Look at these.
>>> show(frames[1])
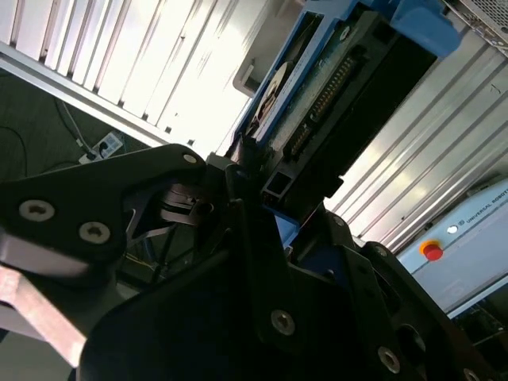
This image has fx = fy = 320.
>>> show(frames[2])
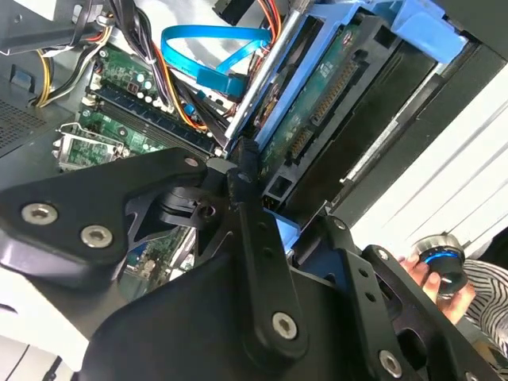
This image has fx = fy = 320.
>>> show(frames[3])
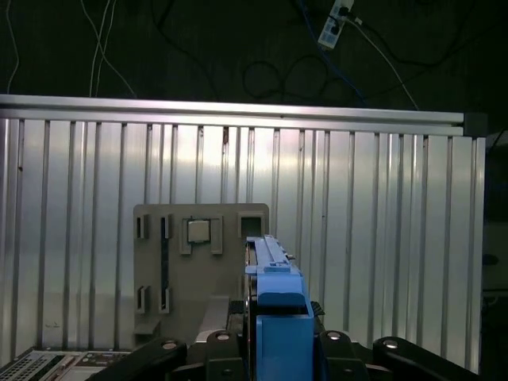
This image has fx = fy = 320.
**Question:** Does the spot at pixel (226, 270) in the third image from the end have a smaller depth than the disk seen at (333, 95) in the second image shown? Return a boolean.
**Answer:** true

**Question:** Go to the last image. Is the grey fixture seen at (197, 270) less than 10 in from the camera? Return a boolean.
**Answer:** false

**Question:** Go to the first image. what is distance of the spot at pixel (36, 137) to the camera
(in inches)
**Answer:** approximately 55.7 in

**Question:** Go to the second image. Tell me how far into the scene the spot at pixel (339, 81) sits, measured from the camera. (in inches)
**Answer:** approximately 4.2 in

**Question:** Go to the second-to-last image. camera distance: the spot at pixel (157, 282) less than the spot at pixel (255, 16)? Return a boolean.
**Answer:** false

